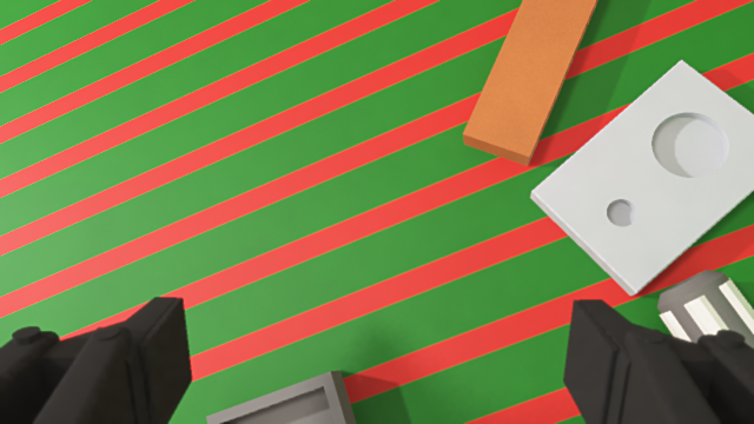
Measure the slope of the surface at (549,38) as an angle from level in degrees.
Approx. 0 degrees
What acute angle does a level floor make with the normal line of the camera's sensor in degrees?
Approx. 71 degrees
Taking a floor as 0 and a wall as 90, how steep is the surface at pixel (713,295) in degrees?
Approx. 7 degrees
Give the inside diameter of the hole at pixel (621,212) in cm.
Approx. 1cm
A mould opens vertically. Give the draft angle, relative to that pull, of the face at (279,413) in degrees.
Approx. 90 degrees
